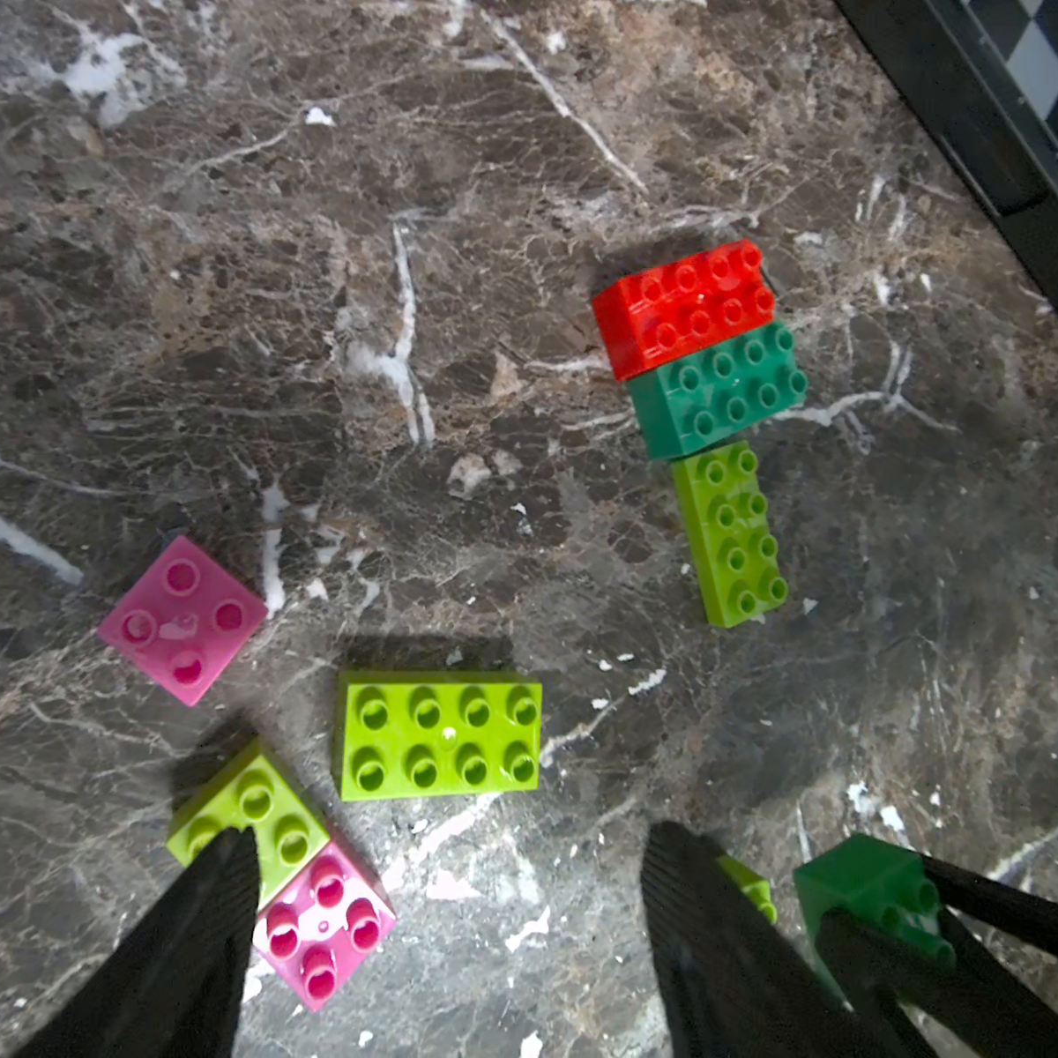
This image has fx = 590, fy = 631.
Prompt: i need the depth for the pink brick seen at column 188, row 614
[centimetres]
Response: 16.0 centimetres or so.

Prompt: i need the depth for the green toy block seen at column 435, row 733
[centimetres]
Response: 18.2 centimetres or so.

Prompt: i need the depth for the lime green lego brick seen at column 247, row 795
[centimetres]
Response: 16.3 centimetres or so.

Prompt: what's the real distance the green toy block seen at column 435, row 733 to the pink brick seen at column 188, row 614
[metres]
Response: It's about 0.079 metres.

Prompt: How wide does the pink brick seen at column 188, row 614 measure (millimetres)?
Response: Somewhere near 31 millimetres.

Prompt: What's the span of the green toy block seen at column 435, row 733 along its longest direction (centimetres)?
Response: Best guess, 6.5 centimetres.

